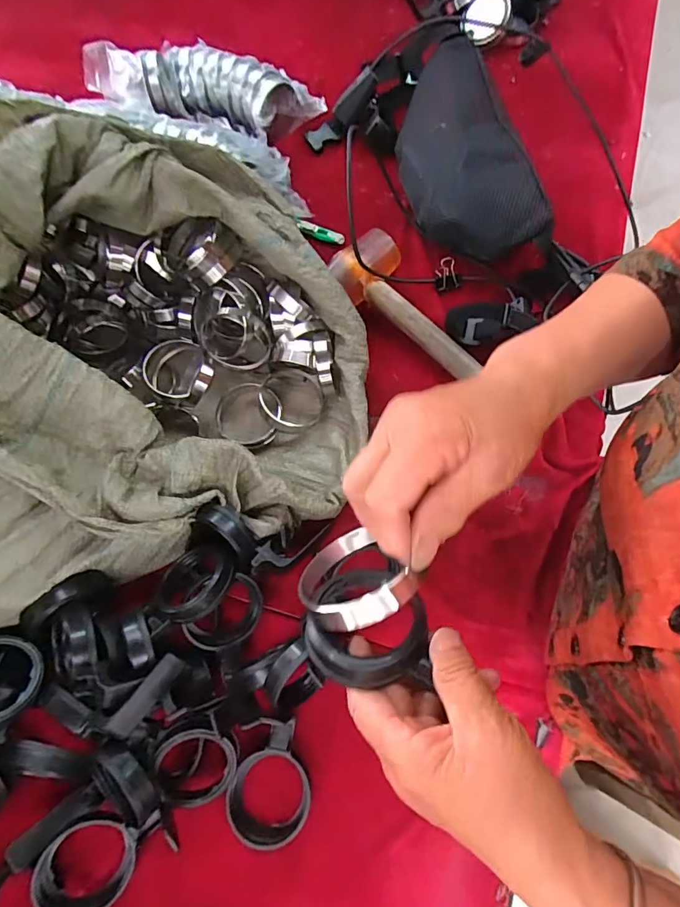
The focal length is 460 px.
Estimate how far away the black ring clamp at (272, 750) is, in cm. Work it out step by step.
Edges: (268, 716), (268, 851)
Real size ≈ 11.6 cm
Apparent size = 851 − 716 = 135 px
Distance = focal length × real size / apparent size = 460 × 11.6 / 135 = 39.5 cm
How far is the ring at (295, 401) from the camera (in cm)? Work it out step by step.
Edges: (258, 401), (325, 401)
Real size ≈ 7.4 cm
Apparent size = 325 − 258 = 67 px
Distance = focal length × real size / apparent size = 460 × 7.4 / 67 = 50.8 cm
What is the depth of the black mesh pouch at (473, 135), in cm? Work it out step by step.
Edges: (438, 46), (531, 242)
Real size ≈ 25.4 cm
Apparent size = √((531 − 438)² + (242 − 46)²) = 217 px
Distance = focal length × real size / apparent size = 460 × 25.4 / 217 = 53.8 cm
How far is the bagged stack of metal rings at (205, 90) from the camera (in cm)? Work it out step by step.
Edges: (83, 50), (327, 112)
Real size ≈ 34.6 cm
Apparent size = √((327 − 83)² + (112 − 50)²) = 252 px
Distance = focal length × real size / apparent size = 460 × 34.6 / 252 = 63.2 cm
